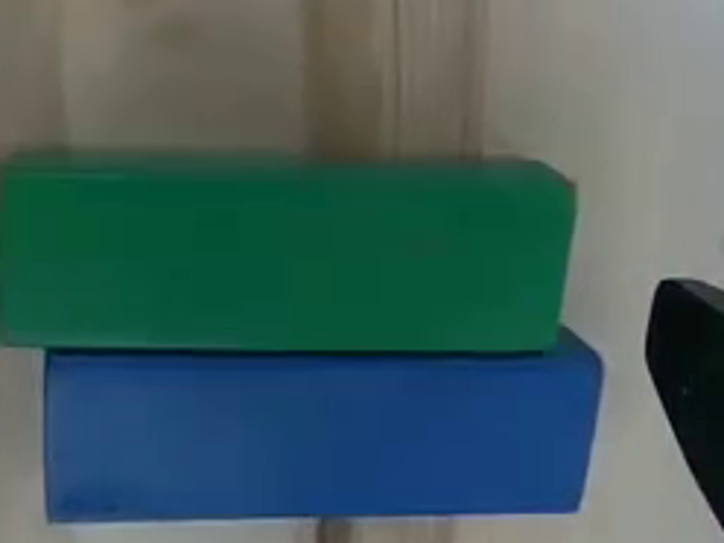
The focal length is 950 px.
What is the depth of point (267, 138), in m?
0.133
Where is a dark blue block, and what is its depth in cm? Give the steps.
Pixel: (319, 430)
Edge pixels: (46, 442), (597, 420)
Size in pixels = sqrt((597 - 46)^2 + (442 - 420)^2) = 551 px
Real size ≈ 7.4 cm
Depth = focal length * real size / size in pixels = 950 * 7.4 / 551 = 12.8 cm
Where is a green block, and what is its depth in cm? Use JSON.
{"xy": [284, 252], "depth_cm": 12.0}
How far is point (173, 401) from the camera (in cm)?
12.3
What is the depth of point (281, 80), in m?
0.131
